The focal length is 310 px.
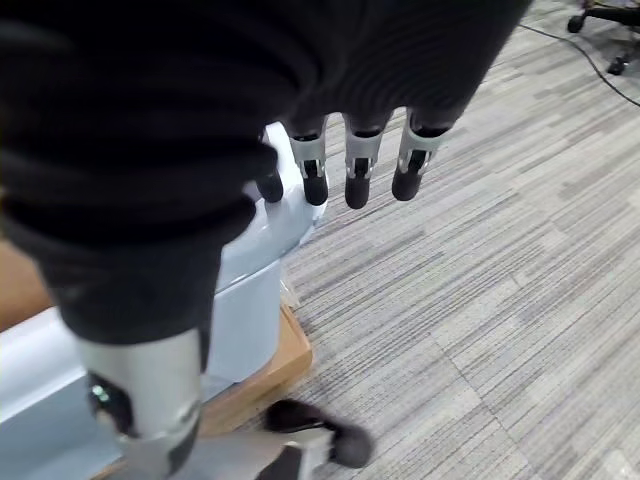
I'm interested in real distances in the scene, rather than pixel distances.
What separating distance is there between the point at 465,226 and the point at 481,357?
304mm

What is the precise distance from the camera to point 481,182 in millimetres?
815

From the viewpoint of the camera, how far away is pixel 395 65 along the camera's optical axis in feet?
0.257

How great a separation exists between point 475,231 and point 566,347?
298mm

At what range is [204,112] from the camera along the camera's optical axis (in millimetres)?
52

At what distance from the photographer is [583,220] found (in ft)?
2.553

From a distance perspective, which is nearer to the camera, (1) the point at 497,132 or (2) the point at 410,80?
(2) the point at 410,80

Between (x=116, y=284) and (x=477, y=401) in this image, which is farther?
(x=477, y=401)

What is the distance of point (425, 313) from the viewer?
67.1 cm

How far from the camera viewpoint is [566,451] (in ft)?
1.869

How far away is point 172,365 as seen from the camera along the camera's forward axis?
0.288 feet

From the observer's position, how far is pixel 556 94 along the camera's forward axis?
0.932 m

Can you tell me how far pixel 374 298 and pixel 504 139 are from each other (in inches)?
23.76

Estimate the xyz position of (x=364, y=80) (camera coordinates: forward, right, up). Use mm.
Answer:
(83, 16, 46)

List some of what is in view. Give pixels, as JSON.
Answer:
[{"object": "plastic box", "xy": [250, 260]}]

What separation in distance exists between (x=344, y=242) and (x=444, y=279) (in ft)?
0.773

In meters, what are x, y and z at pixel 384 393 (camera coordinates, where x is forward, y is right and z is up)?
(0.604, 0.151, -0.262)

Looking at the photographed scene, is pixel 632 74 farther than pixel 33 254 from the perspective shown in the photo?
Yes
